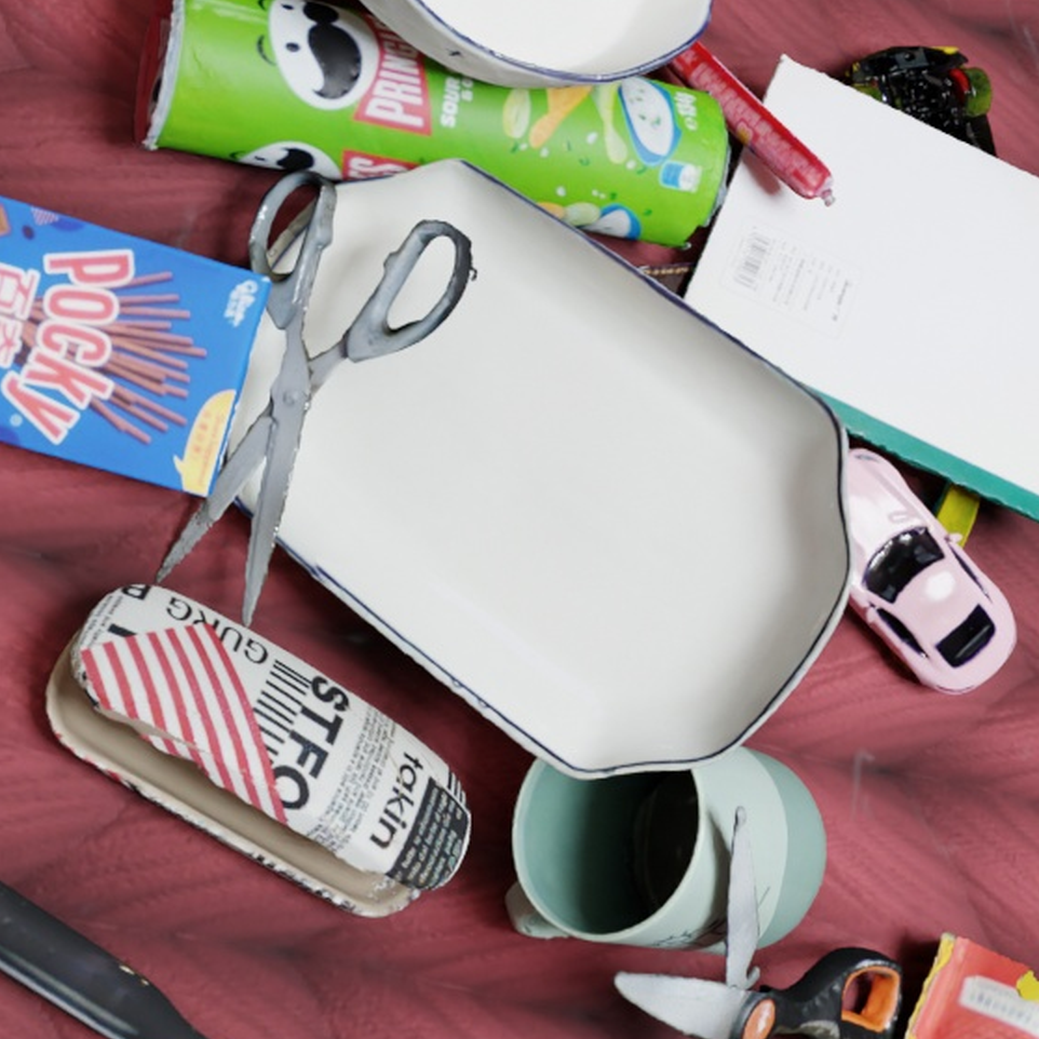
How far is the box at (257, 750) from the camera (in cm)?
63.4
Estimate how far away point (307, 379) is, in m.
0.636
